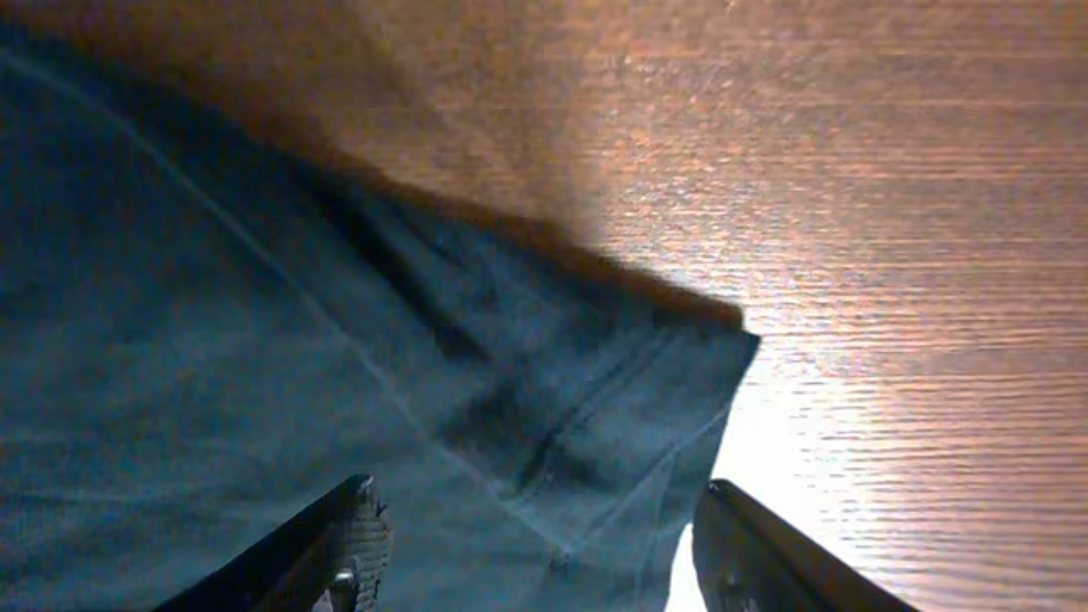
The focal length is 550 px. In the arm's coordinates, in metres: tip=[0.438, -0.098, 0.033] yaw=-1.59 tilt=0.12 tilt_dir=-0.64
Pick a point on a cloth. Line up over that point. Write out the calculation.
Cloth: pixel (277, 337)
Spot straight below the gripper: (526, 391)
Offset right in the image ≈ -0.058 m
Offset up in the image ≈ 0.014 m
Image right, in the arm's axes = (cos(yaw), sin(yaw)) = (cos(-1.59), sin(-1.59)) = (-0.019, -1.000)
Image up, in the arm's axes = (-sin(yaw), cos(yaw)) = (1.000, -0.019)
Move = offset right × image right + offset up × image up = -0.058 × (-0.019, -1.000) + 0.014 × (1.000, -0.019) = (0.015, 0.058) m
Target = tip + move = (0.438, -0.098) + (0.015, 0.058) = (0.453, -0.040) m
Distance to move = √(0.015² + 0.058²) = 0.060 m
Lined up before moving (within 0.02 m)? 0.060 ≥ 0.02, so no
